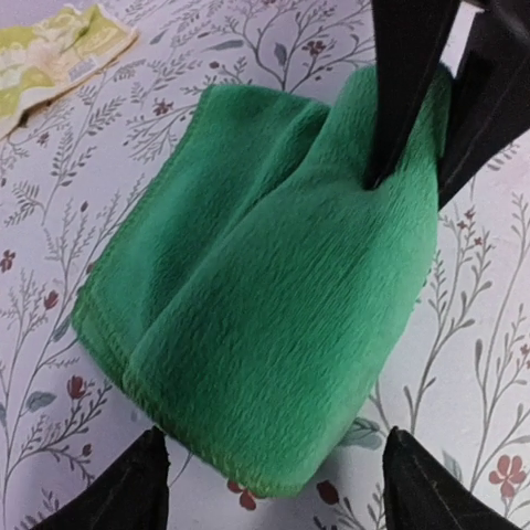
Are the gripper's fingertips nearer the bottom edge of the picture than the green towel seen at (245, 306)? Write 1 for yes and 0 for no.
1

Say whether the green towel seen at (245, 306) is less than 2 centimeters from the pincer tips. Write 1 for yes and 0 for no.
0

